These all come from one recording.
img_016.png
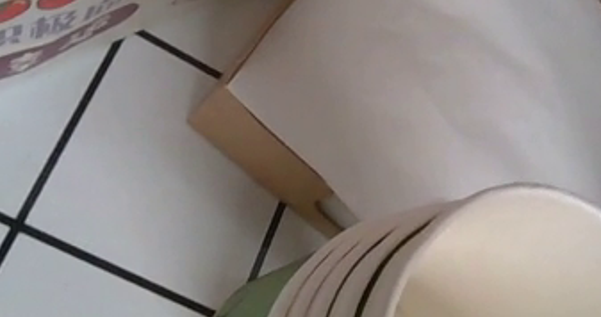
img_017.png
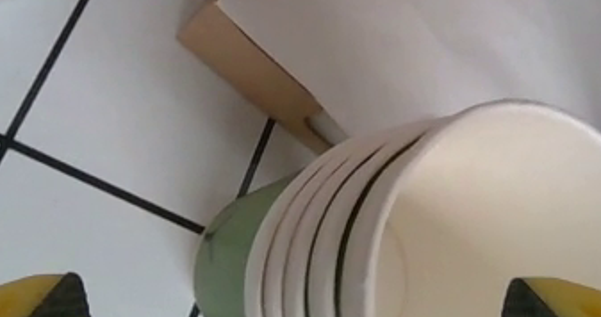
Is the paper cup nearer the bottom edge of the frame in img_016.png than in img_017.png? yes
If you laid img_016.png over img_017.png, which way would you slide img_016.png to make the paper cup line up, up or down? up
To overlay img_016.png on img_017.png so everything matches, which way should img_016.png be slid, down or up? up
